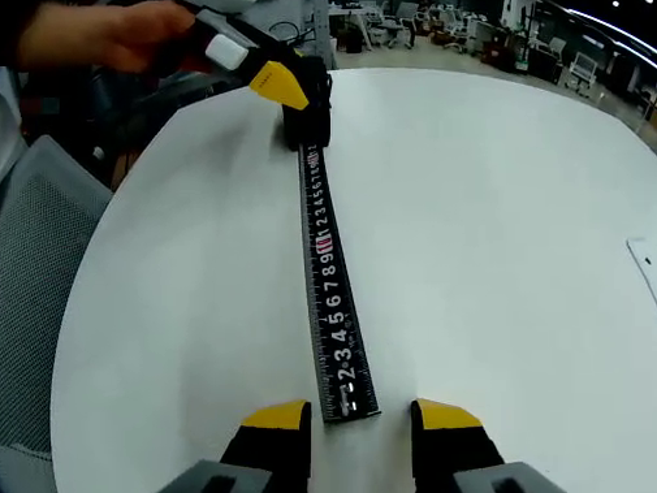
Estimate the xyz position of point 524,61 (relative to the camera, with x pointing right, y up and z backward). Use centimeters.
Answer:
(274.6, 291.5, -262.1)

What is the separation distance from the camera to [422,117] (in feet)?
0.954

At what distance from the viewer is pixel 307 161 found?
9.16 inches

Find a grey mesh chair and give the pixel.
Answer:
[9,279]

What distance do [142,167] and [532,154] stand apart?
500 mm

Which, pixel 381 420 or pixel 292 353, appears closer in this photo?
pixel 381 420

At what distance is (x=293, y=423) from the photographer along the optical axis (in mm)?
84

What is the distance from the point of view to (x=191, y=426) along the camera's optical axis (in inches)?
4.66

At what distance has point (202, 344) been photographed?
0.490 feet

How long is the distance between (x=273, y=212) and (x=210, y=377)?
0.417ft

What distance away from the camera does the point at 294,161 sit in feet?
0.818

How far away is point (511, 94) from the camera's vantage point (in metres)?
0.370

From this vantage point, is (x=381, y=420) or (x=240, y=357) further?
(x=240, y=357)

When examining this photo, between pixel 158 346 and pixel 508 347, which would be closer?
pixel 508 347

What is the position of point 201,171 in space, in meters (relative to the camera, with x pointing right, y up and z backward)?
(-0.138, 0.083, -0.267)

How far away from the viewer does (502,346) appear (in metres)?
0.126

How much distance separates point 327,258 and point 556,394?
0.163 m

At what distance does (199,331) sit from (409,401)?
0.130 m
